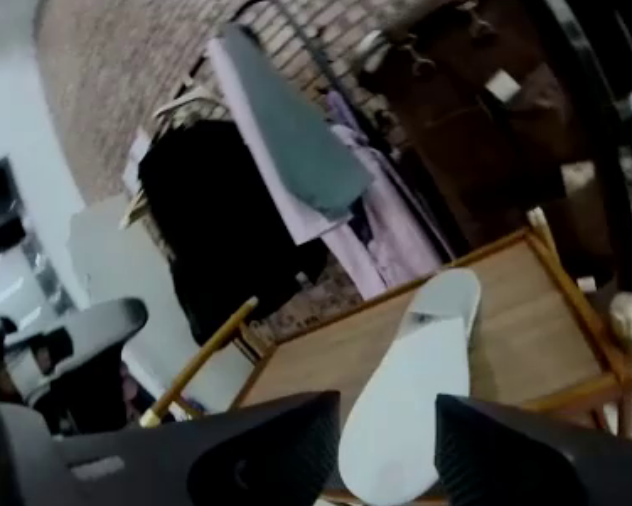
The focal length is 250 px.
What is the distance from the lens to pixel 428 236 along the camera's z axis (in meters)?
0.51

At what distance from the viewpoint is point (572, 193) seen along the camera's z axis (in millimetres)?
262

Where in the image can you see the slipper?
[415, 375]

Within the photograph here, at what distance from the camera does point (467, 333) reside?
0.21m

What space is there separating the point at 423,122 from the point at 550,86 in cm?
20.5

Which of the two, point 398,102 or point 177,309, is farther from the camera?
point 177,309

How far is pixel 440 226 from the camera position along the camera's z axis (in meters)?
0.54

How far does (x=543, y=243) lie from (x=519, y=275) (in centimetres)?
7.4

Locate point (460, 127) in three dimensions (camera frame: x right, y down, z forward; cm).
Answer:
(20.1, -19.1, 31.1)

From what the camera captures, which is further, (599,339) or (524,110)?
(524,110)

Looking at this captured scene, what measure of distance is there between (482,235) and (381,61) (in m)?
0.36

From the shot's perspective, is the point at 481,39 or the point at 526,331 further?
the point at 481,39

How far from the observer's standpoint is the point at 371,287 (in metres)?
0.65

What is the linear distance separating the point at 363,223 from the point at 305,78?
600mm

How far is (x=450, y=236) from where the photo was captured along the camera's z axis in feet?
1.74

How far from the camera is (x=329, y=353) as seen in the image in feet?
1.43

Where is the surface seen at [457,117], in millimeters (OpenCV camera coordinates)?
(191, -201, 303)

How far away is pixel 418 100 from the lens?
0.36 metres
